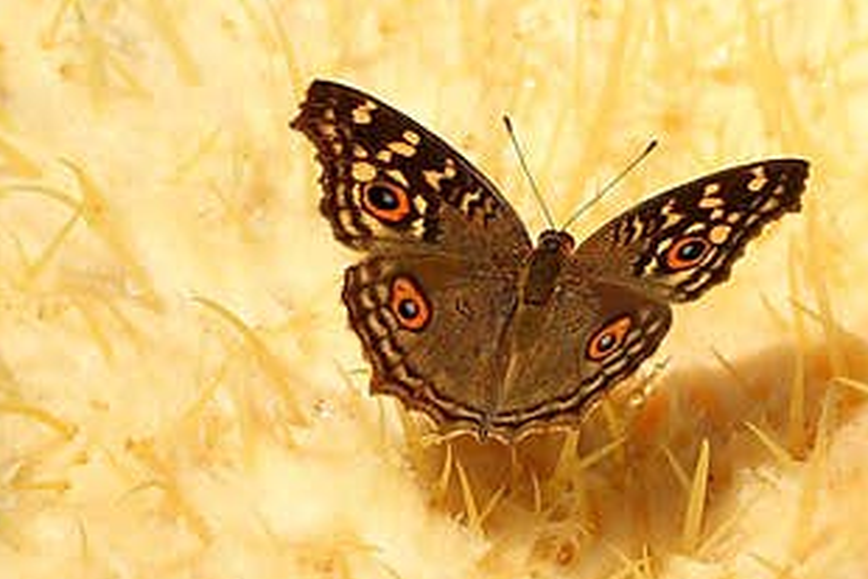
What is the depth value of the butterfly located at (499, 281), in centimetres? Number only.
43.9
Determine the distance from point (194, 149) to the butterfly located at (499, 281). Use centimetres. Number only.
4.7
What's the range from the camera to point (345, 499), in centimetres? Number only.
43.9
What's the distance to point (130, 138) from the camera position, in centimetres? Number only.
46.6
